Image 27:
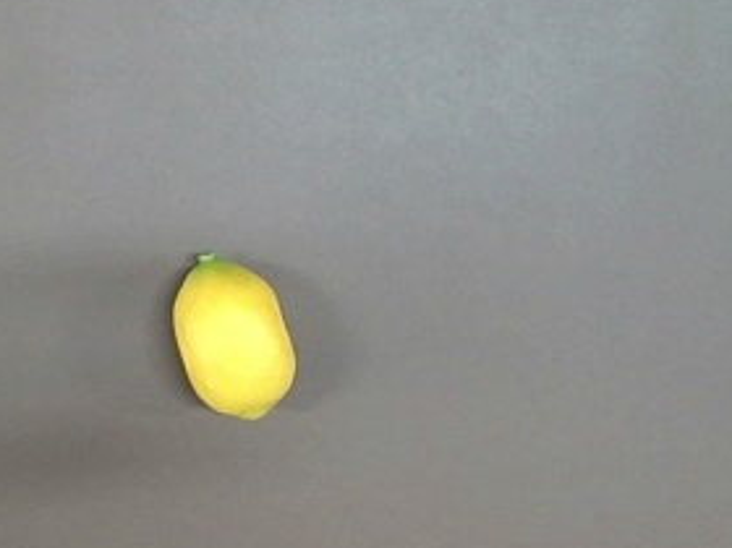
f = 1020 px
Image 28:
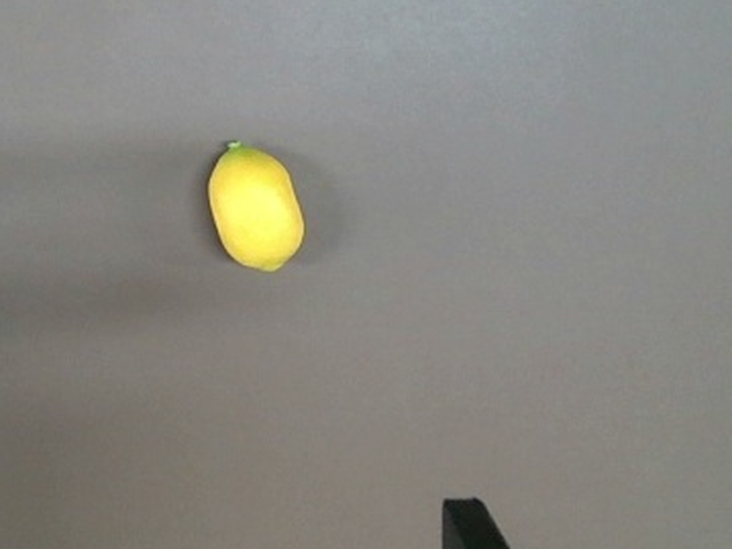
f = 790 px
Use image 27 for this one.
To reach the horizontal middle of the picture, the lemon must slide right.
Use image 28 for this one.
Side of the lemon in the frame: left.
